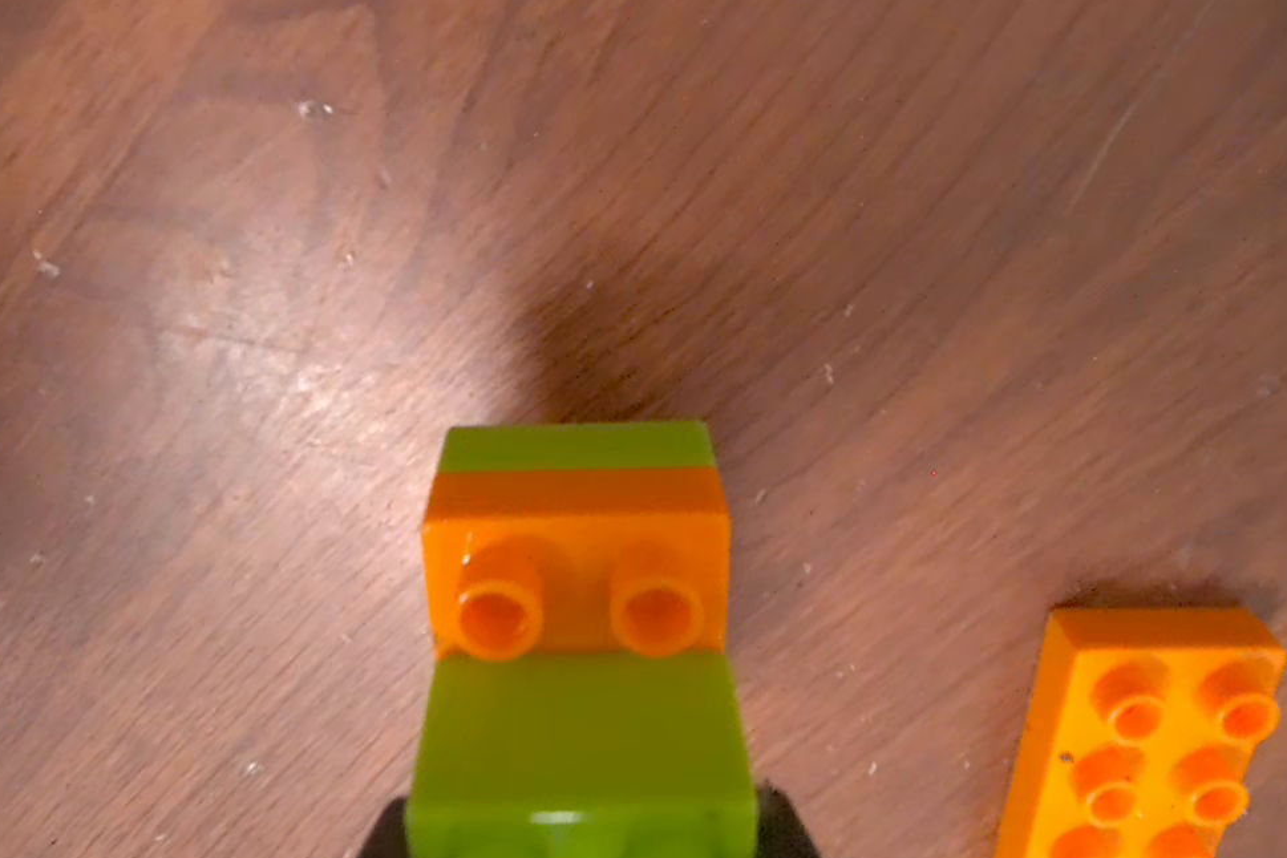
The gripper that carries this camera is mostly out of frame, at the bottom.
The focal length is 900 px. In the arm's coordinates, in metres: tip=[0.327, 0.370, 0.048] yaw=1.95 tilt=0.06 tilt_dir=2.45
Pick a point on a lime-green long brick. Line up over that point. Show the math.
Lime-green long brick: at (582, 797)
Spot straight below the gripper: (605, 852)
Error right in the picture ≈ -0.003 m
Error up in the picture ≈ 0.017 m
Picture right, in the arm's axes = (cos(yaw), sin(yaw)) = (cos(1.95), sin(1.95)) = (-0.370, 0.929)
Picture up, in the arm's axes = (-sin(yaw), cos(yaw)) = (-0.929, -0.370)
Move = error right · picture right + error up · picture up = -0.003 · (-0.370, 0.929) + 0.017 · (-0.929, -0.370) = (-0.015, -0.009) m
New position = tip + move = (0.327, 0.370) + (-0.015, -0.009) = (0.312, 0.361) m
Length of the move = √((-0.015)² + (-0.009)²) = 0.017 m
Already lined up (within 0.02 m)? 0.017 < 0.02, so yes
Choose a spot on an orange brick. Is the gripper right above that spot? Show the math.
Orange brick: at (1158, 686)
Spot straight below the gripper: (605, 852)
Error right in the picture ≈ 0.083 m
Error up in the picture ≈ -0.011 m (as if seen from straight overhead; perspective puts the point's pixel above the landing spot)
Picture right, in the arm's axes = (cos(yaw), sin(yaw)) = (cos(1.95), sin(1.95)) = (-0.370, 0.929)
Picture up, in the arm's axes = (-sin(yaw), cos(yaw)) = (-0.929, -0.370)
Move = error right · picture right + error up · picture up = 0.083 · (-0.370, 0.929) + (-0.011) · (-0.929, -0.370) = (-0.020, 0.081) m
New position = tip + move = (0.327, 0.370) + (-0.020, 0.081) = (0.307, 0.451) m
Length of the move = √((-0.020)² + 0.081²) = 0.083 m
Lined up (within 0.02 m)? 0.083 ≥ 0.02, so no
